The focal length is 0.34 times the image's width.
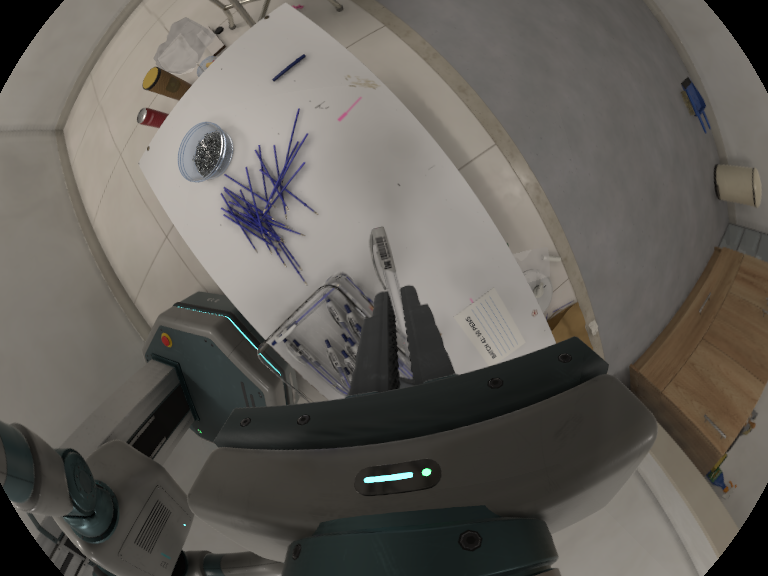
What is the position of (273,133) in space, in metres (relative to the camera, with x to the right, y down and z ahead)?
(-0.155, -0.216, 0.296)

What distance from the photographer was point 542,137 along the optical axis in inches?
24.55

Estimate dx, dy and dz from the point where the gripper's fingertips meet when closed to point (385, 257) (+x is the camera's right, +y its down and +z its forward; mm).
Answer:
(-10, -34, -19)

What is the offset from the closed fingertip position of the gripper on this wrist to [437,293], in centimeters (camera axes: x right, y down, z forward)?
(6.6, -0.4, 16.0)

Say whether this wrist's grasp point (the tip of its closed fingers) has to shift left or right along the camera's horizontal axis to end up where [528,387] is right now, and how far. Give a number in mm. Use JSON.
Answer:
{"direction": "right", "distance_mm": 28}

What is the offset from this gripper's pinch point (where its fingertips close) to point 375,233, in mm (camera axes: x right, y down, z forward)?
(-17, -51, -23)

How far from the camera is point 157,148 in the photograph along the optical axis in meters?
0.29

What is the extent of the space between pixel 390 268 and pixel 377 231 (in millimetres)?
29

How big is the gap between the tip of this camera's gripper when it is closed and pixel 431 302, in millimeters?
174

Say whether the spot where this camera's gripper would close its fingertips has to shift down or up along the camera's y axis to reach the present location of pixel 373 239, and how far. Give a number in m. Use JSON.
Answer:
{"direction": "up", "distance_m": 0.047}

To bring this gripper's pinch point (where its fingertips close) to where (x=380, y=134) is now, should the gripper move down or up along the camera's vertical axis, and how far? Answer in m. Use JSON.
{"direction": "up", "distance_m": 0.213}

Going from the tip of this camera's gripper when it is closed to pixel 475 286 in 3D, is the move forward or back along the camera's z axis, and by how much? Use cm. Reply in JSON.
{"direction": "forward", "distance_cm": 15.6}

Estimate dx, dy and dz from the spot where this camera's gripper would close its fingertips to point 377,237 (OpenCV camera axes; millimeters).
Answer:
(-16, -48, -23)

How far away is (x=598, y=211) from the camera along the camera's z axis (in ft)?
2.26

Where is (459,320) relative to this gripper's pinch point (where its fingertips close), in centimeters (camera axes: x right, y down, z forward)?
(10.3, 3.8, 17.2)

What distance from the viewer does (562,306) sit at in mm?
801

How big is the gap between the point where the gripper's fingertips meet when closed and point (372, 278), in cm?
15.8

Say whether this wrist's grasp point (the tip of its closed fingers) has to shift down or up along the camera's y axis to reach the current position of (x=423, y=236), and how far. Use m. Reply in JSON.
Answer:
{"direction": "up", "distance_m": 0.081}
